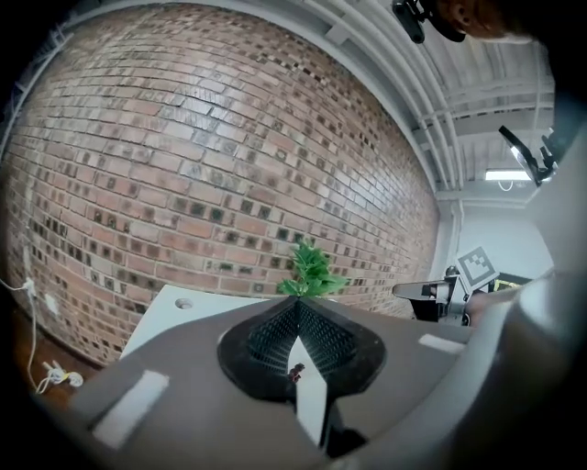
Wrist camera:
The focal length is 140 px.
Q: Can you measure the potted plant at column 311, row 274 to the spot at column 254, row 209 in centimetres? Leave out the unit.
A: 31.3
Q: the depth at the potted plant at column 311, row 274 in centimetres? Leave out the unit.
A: 48.0
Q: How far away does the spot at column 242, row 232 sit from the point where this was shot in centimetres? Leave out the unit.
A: 48.7
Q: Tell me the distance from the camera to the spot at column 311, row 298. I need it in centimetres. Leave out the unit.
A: 10.1
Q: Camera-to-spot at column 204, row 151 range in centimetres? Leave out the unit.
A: 38.7
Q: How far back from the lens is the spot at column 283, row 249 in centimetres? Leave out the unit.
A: 57.1
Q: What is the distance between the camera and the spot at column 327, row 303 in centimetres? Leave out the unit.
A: 9.6
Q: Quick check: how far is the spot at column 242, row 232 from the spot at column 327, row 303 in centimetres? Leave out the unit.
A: 45.1
